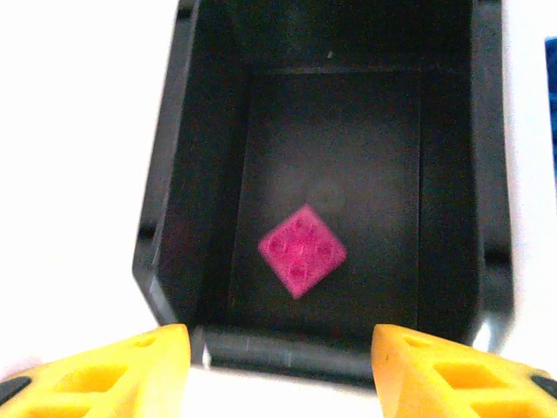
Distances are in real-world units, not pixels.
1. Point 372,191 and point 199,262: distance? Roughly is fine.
4 inches
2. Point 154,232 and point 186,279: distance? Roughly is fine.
1 inch
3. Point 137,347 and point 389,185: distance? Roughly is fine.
6 inches
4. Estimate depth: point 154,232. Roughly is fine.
5 inches
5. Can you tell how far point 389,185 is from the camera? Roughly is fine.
7 inches
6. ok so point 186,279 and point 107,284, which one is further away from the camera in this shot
Point 107,284
